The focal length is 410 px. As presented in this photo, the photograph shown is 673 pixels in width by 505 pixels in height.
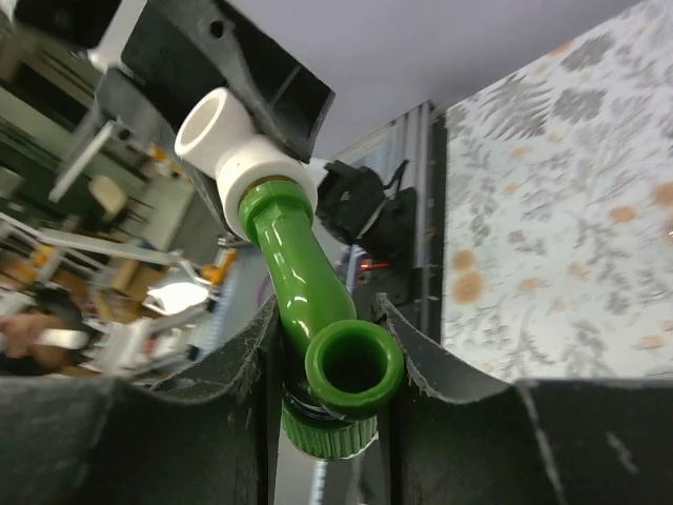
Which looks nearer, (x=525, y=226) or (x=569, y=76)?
(x=525, y=226)

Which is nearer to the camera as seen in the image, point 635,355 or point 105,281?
point 635,355

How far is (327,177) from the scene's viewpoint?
1.626 feet

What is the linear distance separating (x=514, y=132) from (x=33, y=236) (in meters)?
3.625

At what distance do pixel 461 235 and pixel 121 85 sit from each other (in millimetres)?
406

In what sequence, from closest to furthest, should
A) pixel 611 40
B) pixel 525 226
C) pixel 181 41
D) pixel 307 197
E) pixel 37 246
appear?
1. pixel 307 197
2. pixel 181 41
3. pixel 525 226
4. pixel 611 40
5. pixel 37 246

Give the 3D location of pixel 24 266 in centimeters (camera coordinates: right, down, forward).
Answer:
(-236.3, 9.7, 310.6)

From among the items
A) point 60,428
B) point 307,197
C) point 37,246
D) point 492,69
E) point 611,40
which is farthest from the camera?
point 37,246

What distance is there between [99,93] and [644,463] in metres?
0.260

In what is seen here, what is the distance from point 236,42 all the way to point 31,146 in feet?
16.806

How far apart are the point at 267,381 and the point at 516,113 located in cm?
59.0

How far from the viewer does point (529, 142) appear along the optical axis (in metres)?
0.513

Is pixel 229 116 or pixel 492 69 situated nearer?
pixel 229 116

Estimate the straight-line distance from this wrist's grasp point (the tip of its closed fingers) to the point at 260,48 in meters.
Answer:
0.142

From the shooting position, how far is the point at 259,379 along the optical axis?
2.99 inches

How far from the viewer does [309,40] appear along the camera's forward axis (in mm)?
686

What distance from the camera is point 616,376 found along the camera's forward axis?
320 millimetres

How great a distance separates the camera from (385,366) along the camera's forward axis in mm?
83

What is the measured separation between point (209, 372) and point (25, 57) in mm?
5350

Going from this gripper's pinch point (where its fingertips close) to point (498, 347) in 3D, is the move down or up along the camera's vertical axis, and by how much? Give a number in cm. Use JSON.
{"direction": "down", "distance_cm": 7.3}

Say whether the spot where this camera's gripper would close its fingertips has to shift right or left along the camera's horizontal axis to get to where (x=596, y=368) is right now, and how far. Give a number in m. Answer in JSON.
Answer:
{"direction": "right", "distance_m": 0.215}

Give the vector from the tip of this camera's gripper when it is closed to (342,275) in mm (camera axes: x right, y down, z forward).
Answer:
(14, 15, 480)

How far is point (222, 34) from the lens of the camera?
0.194 metres

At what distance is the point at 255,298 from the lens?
77.8 centimetres

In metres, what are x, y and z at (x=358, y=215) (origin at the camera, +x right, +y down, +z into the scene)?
(0.027, -0.046, 0.488)

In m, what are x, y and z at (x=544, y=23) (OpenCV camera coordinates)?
(0.310, -0.341, 0.604)

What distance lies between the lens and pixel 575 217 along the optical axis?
16.37 inches
